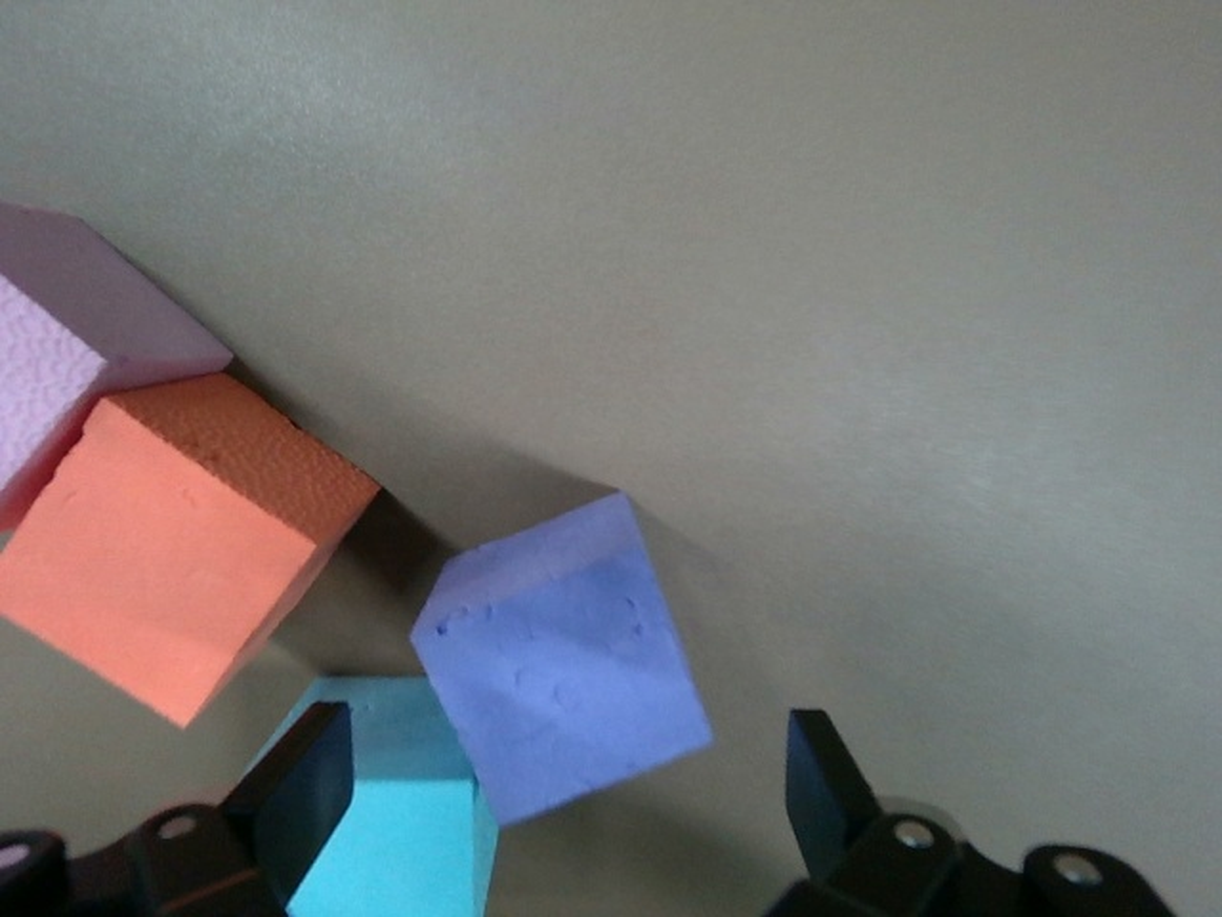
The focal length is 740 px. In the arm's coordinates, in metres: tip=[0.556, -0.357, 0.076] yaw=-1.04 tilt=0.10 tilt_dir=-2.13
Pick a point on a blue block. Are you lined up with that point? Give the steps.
Blue block: pixel (380, 812)
Going straight down, the gripper lands at: (572, 694)
Offset right in the image ≈ -0.051 m
Offset up in the image ≈ -0.032 m
Image right, in the arm's axes = (cos(yaw), sin(yaw)) = (cos(-1.04), sin(-1.04)) = (0.506, -0.862)
Image up, in the arm's axes = (-sin(yaw), cos(yaw)) = (0.862, 0.506)
Move = offset right · image right + offset up · image up = -0.051 · (0.506, -0.862) + (-0.032) · (0.862, 0.506) = (-0.053, 0.028) m
New position = tip + move = (0.556, -0.357) + (-0.053, 0.028) = (0.503, -0.329) m
Length of the move = √((-0.053)² + 0.028²) = 0.060 m
Lined up (within 0.02 m)? 0.060 ≥ 0.02, so no
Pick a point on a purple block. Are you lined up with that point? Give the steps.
Purple block: pixel (564, 654)
Going straight down, the gripper lands at: (572, 694)
Offset right in the image ≈ -0.002 m
Offset up in the image ≈ 0.012 m
Image right, in the arm's axes = (cos(yaw), sin(yaw)) = (cos(-1.04), sin(-1.04)) = (0.506, -0.862)
Image up, in the arm's axes = (-sin(yaw), cos(yaw)) = (0.862, 0.506)
Move = offset right · image right + offset up · image up = -0.002 · (0.506, -0.862) + 0.012 · (0.862, 0.506) = (0.009, 0.008) m
New position = tip + move = (0.556, -0.357) + (0.009, 0.008) = (0.565, -0.349) m
Length of the move = √(0.009² + 0.008²) = 0.012 m
Lined up (within 0.02 m)? 0.012 < 0.02, so yes
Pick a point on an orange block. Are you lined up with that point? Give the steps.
Orange block: pixel (165, 564)
Going straight down, the gripper lands at: (572, 694)
Offset right in the image ≈ -0.098 m
Offset up in the image ≈ 0.038 m
Image right, in the arm's axes = (cos(yaw), sin(yaw)) = (cos(-1.04), sin(-1.04)) = (0.506, -0.862)
Image up, in the arm's axes = (-sin(yaw), cos(yaw)) = (0.862, 0.506)
Move = offset right · image right + offset up · image up = -0.098 · (0.506, -0.862) + 0.038 · (0.862, 0.506) = (-0.017, 0.104) m
New position = tip + move = (0.556, -0.357) + (-0.017, 0.104) = (0.539, -0.253) m
Length of the move = √((-0.017)² + 0.104²) = 0.105 m
Lined up (within 0.02 m)? 0.105 ≥ 0.02, so no
